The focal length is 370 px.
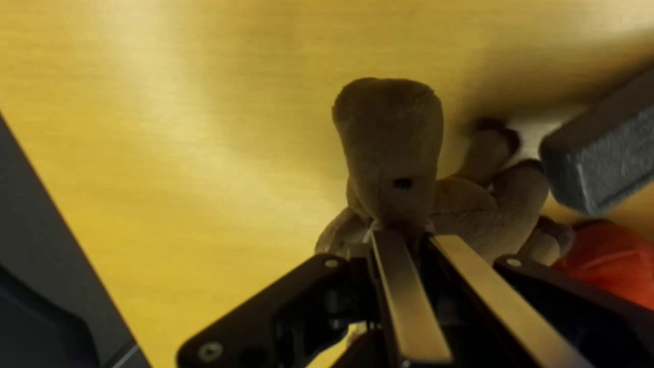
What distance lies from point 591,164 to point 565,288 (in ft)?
0.39

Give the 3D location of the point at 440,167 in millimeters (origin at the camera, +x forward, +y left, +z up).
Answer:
(300, -89, 15)

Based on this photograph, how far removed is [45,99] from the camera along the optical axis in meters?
0.31

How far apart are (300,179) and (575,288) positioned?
238 mm

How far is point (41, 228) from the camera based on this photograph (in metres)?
0.50

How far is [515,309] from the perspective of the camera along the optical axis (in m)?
0.09

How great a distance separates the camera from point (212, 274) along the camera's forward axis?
1.338 feet

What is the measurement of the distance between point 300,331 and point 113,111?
28.6cm

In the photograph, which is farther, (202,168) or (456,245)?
(202,168)

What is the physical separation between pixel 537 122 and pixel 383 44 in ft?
0.41

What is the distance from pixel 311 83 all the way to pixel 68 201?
0.28 meters

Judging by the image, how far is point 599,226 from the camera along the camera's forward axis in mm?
293

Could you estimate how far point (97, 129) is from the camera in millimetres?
321

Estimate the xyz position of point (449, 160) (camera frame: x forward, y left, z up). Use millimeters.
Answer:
(295, -95, 20)

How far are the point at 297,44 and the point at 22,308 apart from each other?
2.122ft

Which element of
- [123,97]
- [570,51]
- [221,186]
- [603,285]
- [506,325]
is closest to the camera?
[506,325]

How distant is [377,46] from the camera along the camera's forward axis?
254 mm

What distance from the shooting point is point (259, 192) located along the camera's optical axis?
0.34 m

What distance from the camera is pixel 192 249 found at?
1.280 feet

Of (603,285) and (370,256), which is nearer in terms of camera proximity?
(370,256)

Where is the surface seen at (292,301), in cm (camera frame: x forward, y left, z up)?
(9.9, 1.0, -3.1)

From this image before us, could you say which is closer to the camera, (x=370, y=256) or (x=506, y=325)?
(x=506, y=325)

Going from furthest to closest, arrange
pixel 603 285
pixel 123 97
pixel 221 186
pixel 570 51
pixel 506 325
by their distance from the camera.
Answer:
pixel 221 186, pixel 123 97, pixel 603 285, pixel 570 51, pixel 506 325
